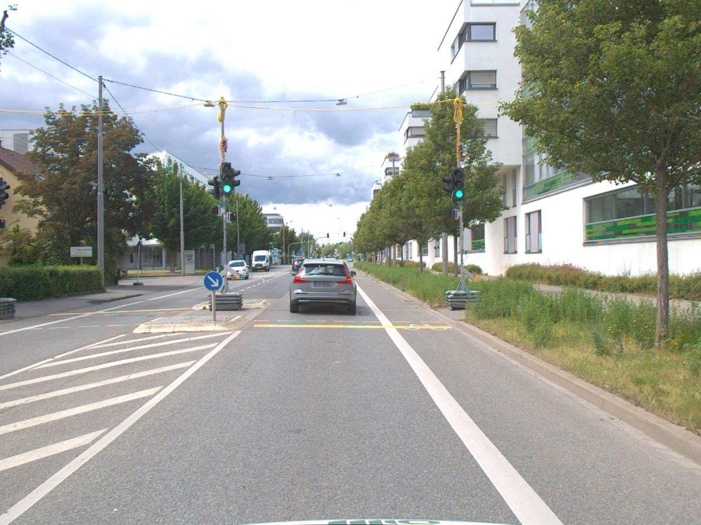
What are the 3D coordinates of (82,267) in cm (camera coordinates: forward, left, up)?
(3547, 1347, -22)

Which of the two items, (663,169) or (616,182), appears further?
(616,182)

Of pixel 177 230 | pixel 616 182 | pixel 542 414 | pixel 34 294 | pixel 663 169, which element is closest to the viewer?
pixel 542 414

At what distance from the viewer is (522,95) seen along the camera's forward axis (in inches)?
429

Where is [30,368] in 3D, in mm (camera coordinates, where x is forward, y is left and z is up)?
(10102, 4584, -1449)

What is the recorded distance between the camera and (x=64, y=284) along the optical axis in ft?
98.5

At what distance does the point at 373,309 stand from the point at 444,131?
8.74 metres

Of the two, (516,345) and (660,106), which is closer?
(660,106)

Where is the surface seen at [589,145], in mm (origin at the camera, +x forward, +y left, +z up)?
(11694, -3957, 1850)

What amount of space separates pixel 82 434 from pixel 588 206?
30493 millimetres

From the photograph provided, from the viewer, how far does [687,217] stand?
2363cm

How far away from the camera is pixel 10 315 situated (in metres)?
20.9

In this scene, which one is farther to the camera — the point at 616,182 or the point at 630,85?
the point at 616,182

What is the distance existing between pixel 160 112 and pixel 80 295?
44.6 feet

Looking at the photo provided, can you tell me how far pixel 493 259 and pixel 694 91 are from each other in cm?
4341

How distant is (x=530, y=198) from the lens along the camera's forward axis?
140 ft

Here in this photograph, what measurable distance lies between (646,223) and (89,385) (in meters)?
23.2

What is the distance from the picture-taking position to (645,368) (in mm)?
8616

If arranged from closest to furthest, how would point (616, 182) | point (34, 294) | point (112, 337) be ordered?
point (616, 182), point (112, 337), point (34, 294)

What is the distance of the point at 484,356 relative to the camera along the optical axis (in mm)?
11301

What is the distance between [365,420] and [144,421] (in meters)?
2.10

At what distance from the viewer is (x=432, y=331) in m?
15.2

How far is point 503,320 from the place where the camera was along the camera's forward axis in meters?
15.4
